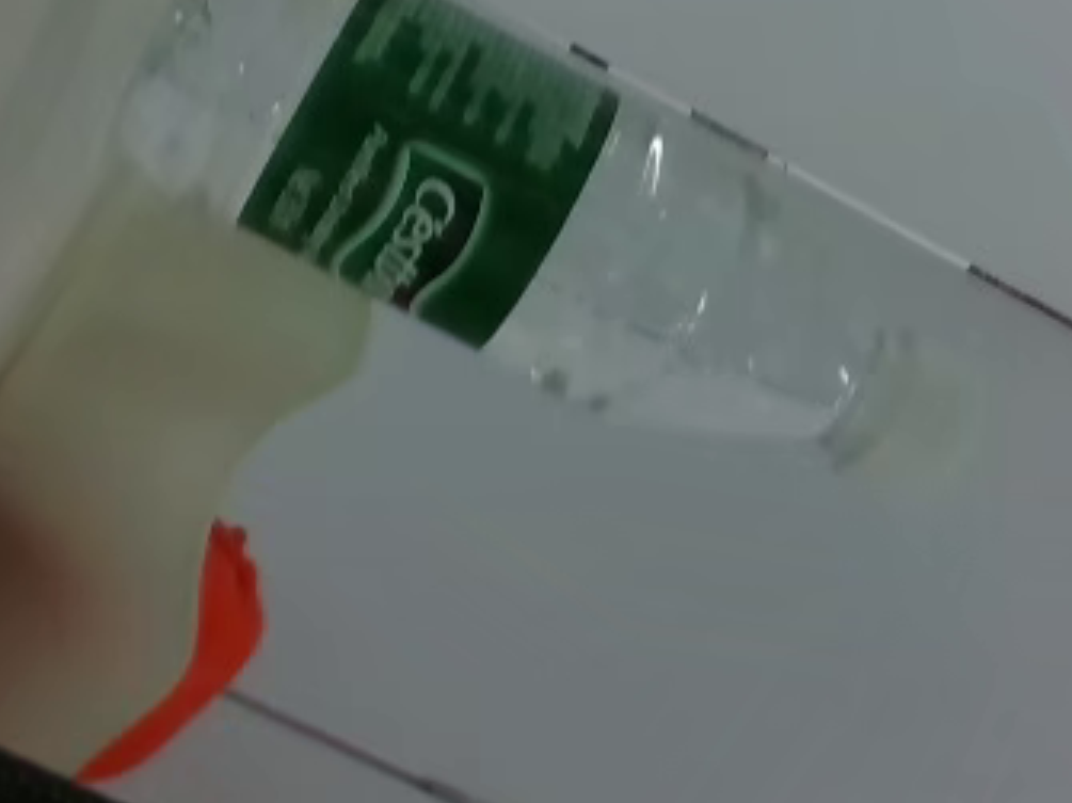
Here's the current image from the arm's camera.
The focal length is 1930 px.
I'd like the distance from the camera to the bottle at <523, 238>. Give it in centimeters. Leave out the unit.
35.7
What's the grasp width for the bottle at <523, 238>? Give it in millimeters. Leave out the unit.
59
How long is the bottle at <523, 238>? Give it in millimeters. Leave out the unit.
169
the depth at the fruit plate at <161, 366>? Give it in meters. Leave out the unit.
0.384
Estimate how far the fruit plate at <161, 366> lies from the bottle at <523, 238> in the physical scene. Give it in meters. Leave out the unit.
0.082
